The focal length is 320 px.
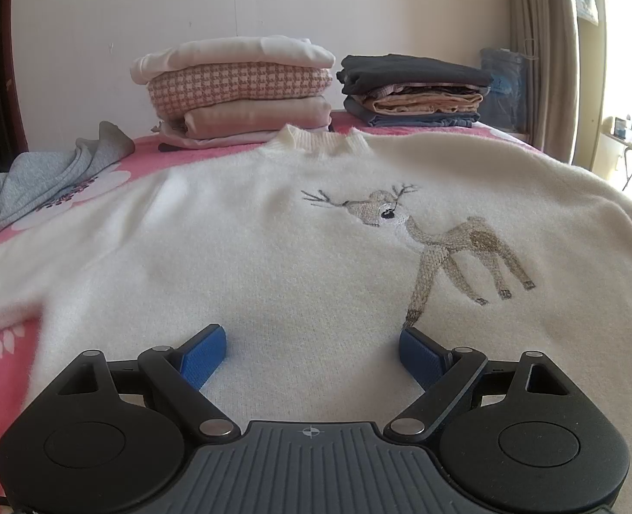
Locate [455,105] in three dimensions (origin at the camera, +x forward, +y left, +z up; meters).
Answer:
(0.509, -0.257, 0.279)

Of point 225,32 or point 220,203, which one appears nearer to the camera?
point 220,203

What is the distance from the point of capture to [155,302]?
0.534 ft

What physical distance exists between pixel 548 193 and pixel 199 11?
4.677ft

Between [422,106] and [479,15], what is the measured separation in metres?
1.285

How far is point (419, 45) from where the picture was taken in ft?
4.011

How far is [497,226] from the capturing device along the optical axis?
210 millimetres

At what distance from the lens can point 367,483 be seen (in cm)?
4.7

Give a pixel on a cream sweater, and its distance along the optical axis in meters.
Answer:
(267, 249), 0.204 meters

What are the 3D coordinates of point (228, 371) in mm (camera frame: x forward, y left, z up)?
(130, 38, -49)

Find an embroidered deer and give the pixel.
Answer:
(431, 242)

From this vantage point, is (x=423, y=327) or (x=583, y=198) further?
(x=583, y=198)

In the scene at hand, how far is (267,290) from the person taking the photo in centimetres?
17.2

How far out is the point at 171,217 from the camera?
0.240 metres

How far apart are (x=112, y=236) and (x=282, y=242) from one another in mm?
136

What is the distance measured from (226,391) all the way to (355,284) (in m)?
0.088

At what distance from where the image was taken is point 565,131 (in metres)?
1.065

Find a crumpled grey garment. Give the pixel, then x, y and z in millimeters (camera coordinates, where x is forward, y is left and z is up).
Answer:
(48, 182), at (334, 381, 108)

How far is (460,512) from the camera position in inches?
1.45

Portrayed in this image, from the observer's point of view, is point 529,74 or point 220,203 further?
point 529,74
